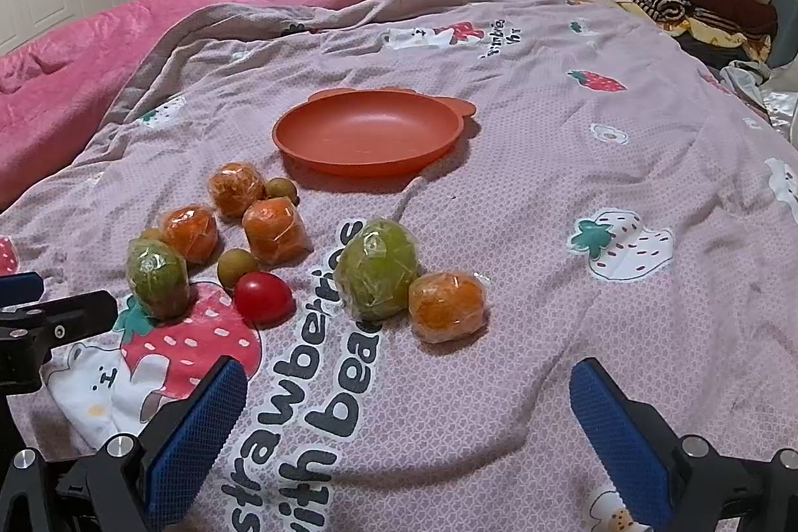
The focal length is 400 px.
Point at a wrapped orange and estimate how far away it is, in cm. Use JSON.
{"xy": [447, 306], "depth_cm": 18.3}
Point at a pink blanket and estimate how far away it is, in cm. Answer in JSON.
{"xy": [153, 36], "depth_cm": 43.0}
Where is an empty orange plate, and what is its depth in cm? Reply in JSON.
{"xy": [363, 136], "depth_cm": 33.0}
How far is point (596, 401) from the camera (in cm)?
9.4
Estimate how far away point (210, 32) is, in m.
0.46
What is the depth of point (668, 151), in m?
0.29
